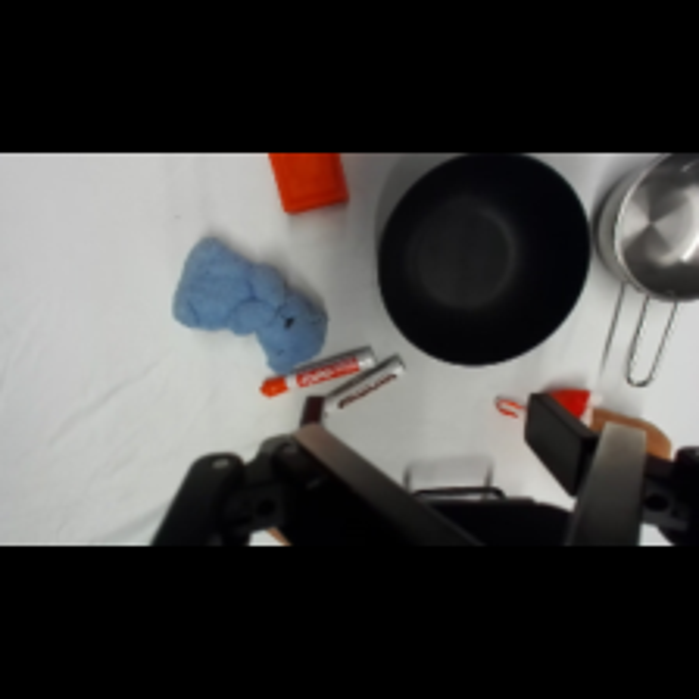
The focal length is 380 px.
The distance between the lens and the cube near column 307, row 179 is 12.0 inches.
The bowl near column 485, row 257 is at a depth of 14.3 inches.
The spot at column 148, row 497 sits 17.1 inches from the camera.
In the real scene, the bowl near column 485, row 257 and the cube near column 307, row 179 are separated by 7.1 inches, point to point.
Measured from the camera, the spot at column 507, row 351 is 13.2 inches away.
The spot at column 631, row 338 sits 15.3 inches from the camera.
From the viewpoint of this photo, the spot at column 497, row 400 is 16.0 inches away.
